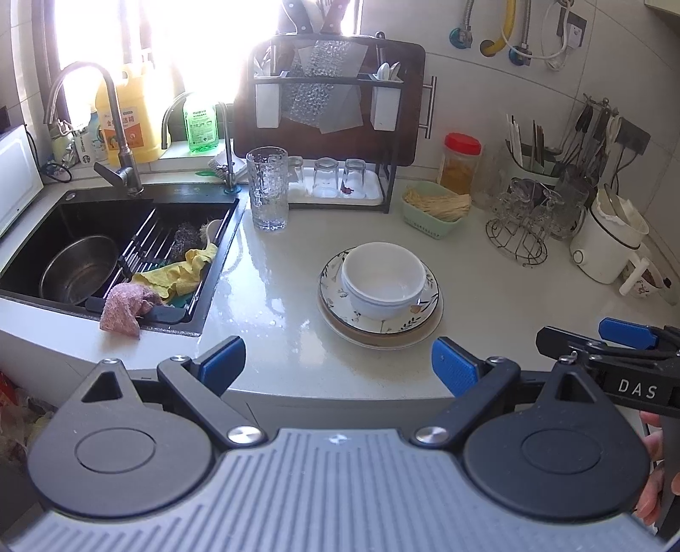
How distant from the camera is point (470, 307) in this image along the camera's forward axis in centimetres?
53.1

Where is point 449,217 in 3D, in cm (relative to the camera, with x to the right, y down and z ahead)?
(22.6, -10.4, 62.9)

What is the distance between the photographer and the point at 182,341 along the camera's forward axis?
0.438 metres

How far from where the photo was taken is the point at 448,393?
0.411 meters

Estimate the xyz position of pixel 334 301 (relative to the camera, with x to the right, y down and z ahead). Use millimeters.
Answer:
(-8, 51, 479)

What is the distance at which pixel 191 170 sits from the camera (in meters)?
0.810

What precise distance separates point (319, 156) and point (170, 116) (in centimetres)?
50.1

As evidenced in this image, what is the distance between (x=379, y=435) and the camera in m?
0.060

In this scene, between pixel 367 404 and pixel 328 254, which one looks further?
pixel 328 254

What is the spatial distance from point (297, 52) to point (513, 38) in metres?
0.512

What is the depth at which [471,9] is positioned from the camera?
0.496 meters

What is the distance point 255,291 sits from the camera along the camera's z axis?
1.718ft

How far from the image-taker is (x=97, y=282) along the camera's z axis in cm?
73.8

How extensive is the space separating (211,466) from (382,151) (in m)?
0.706

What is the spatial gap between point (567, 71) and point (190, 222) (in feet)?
3.531

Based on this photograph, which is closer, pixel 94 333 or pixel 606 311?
pixel 94 333

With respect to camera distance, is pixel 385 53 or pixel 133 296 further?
pixel 385 53
